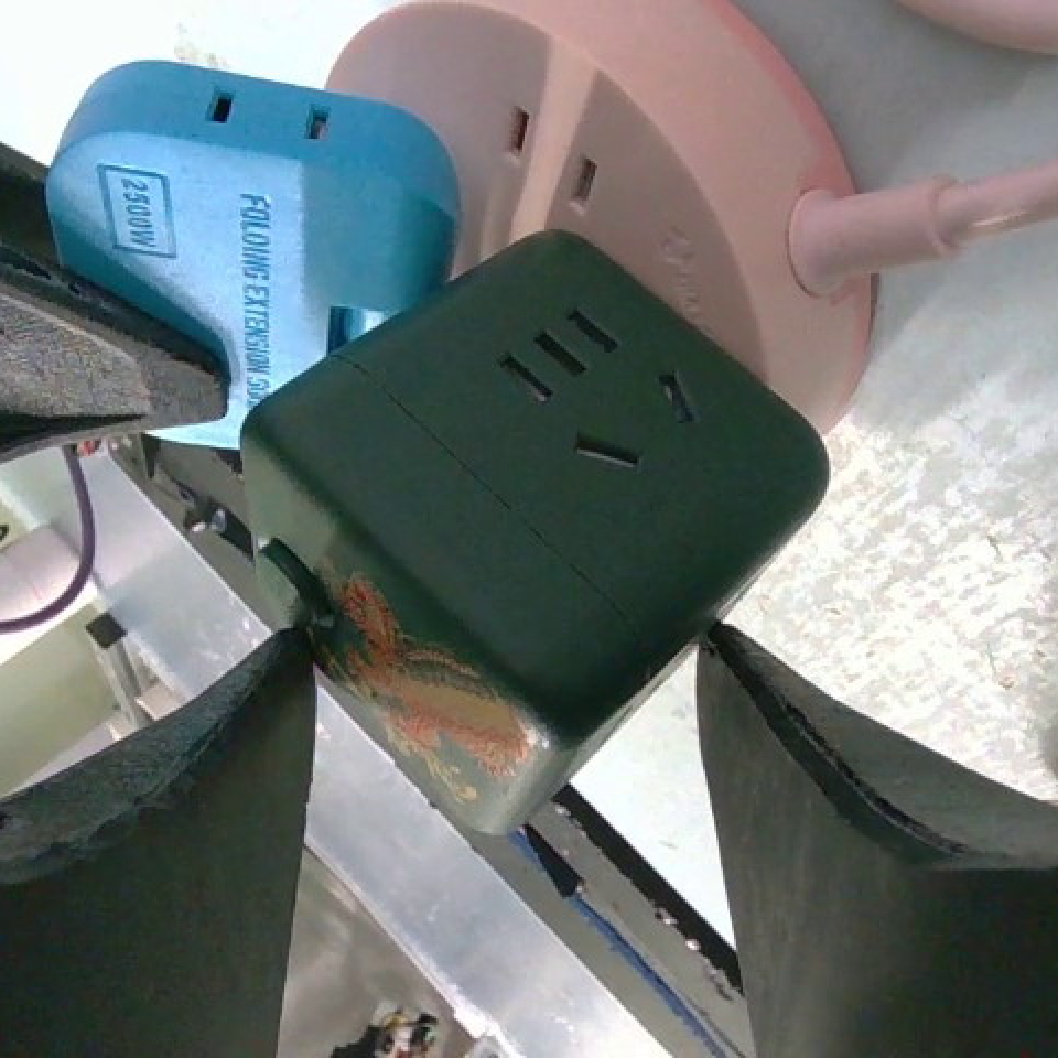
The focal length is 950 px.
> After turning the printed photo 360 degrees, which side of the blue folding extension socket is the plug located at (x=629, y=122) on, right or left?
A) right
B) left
A
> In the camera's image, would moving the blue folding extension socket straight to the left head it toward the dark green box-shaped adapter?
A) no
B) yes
A
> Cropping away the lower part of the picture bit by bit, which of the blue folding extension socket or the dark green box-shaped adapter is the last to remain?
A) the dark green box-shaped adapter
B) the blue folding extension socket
B
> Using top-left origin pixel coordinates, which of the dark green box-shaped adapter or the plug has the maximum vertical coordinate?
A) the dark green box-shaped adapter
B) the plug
A
